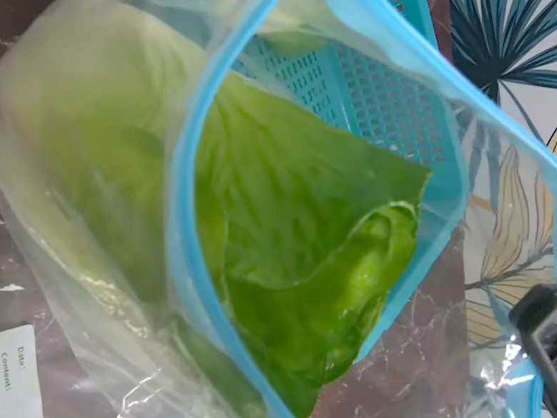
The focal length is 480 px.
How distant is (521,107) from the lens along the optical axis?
2.375 feet

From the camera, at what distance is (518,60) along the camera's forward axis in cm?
72.2

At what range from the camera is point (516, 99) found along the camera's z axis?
729 mm

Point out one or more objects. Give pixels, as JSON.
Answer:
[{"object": "smooth blue zip strip", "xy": [184, 190]}]

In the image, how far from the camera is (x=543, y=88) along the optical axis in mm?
704
